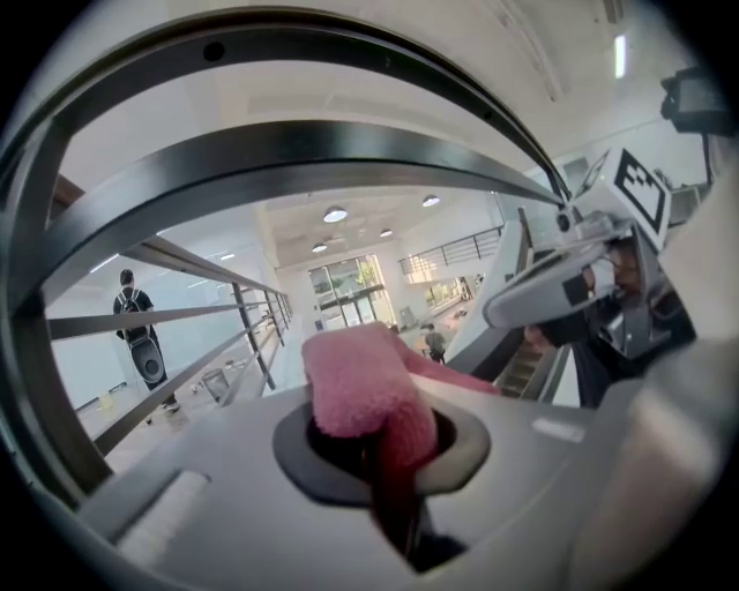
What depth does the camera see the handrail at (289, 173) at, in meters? 0.073
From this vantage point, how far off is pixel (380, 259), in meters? 7.311
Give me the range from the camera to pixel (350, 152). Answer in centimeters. 7.7
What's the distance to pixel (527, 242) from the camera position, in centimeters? 356.4
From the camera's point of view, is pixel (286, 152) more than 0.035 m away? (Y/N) Y
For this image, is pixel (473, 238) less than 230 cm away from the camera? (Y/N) N
